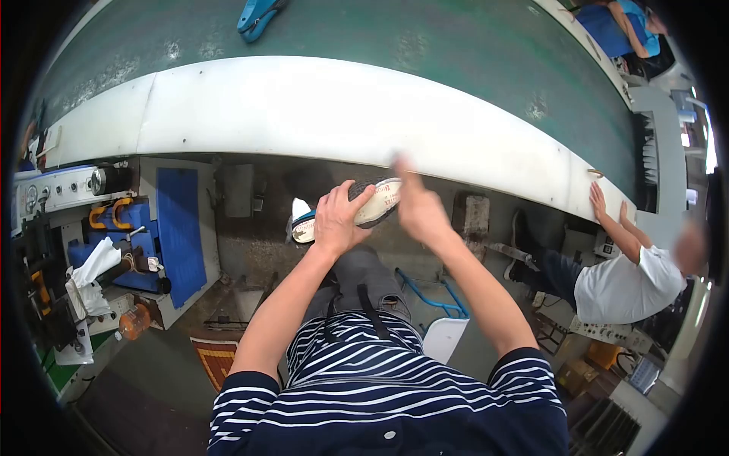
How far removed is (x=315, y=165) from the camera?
119.7 cm

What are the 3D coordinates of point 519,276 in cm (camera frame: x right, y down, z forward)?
(111.8, 36.8, 144.3)

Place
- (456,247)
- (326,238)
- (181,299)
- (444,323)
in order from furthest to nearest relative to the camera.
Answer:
1. (444,323)
2. (181,299)
3. (326,238)
4. (456,247)

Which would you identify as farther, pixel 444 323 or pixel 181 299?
pixel 444 323

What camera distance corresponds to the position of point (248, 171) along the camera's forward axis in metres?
0.99

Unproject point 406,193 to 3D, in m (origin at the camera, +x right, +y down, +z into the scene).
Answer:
(0.065, -0.056, 0.395)

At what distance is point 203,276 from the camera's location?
2.995 feet

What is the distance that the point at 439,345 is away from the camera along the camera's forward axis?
3.208 feet

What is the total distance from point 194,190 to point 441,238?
3.508 feet

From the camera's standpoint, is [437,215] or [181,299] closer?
[437,215]

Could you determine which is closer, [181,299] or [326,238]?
[326,238]

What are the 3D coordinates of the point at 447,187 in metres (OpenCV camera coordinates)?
(0.496, -0.245, 1.416)

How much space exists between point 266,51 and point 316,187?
83.2cm

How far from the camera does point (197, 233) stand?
2.906 ft

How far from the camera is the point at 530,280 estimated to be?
4.454ft

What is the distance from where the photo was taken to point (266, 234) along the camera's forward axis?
120.7cm

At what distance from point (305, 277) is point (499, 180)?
0.55m

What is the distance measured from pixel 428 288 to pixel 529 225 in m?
0.94

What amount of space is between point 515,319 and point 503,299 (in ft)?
0.14

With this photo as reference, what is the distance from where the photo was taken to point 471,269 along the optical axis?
0.36 m

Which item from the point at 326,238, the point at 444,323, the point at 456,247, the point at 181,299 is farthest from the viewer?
the point at 444,323

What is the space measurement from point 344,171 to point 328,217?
0.88m

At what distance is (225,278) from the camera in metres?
1.15
